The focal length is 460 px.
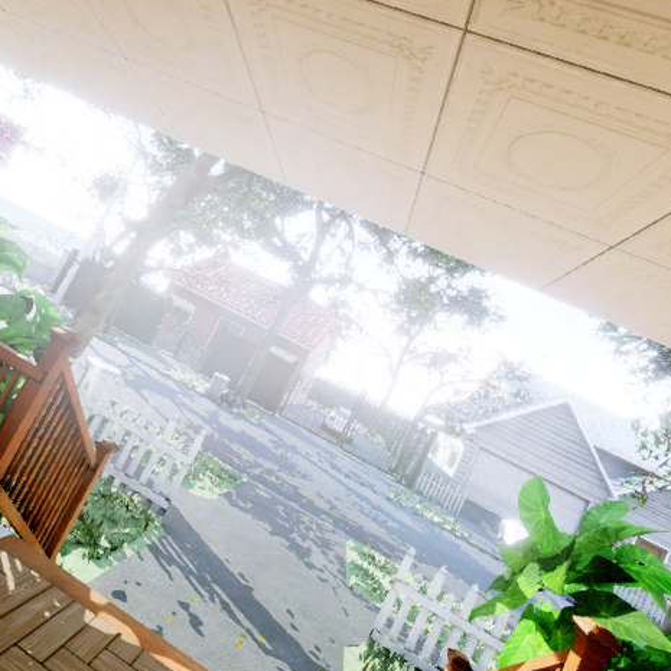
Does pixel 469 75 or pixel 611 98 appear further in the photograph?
pixel 469 75

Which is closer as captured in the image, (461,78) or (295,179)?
(461,78)

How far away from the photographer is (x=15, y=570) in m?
2.25

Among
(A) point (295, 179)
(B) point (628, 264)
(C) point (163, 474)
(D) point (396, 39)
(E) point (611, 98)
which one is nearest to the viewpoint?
(E) point (611, 98)

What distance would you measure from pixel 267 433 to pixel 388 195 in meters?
14.6

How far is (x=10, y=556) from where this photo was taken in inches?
91.7

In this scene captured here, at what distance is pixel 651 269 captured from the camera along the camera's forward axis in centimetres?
247

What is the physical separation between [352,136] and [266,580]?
5.24 m

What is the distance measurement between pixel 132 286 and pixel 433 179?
73.6 feet

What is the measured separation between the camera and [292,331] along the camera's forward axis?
2697 centimetres

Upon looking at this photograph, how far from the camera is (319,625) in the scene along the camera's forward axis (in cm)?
533

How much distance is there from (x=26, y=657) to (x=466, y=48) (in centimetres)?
290

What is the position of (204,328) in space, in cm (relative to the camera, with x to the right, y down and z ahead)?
(-810, -50, 2742)

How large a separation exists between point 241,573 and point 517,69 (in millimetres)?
5634

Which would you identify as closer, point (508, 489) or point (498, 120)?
point (498, 120)

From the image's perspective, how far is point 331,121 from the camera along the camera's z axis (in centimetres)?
241

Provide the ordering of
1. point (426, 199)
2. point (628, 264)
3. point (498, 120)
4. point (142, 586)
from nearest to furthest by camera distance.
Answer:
point (498, 120), point (628, 264), point (426, 199), point (142, 586)

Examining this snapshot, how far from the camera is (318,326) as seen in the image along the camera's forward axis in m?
28.7

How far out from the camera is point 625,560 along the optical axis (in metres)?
4.10

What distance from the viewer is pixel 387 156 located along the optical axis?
250cm

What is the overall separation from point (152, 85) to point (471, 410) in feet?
92.7

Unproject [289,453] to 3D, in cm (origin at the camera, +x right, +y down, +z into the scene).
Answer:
(-156, 374, 1489)

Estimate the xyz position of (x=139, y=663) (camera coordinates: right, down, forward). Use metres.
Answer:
(-0.93, 1.53, 2.17)
